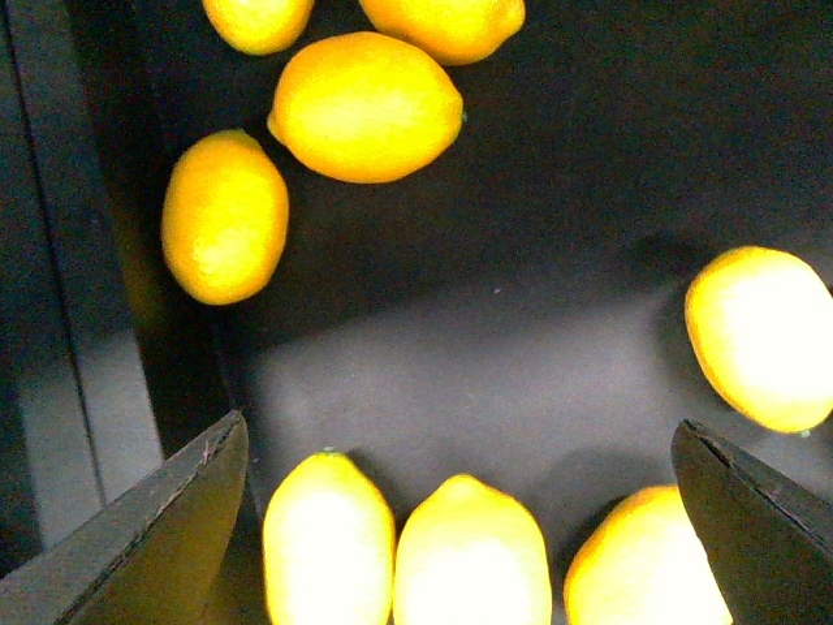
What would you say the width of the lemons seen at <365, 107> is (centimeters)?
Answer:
About 8.5 cm.
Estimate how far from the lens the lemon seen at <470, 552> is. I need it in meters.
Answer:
About 0.190 m.
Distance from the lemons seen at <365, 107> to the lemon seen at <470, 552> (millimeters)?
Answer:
About 185 mm.
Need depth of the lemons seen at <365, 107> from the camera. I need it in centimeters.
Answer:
About 22.2 cm.
